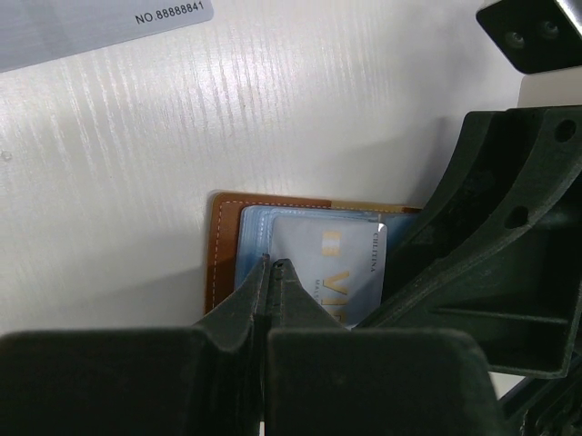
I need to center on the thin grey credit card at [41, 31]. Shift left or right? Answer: left
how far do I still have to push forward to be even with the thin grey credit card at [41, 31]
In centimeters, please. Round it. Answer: 3 cm
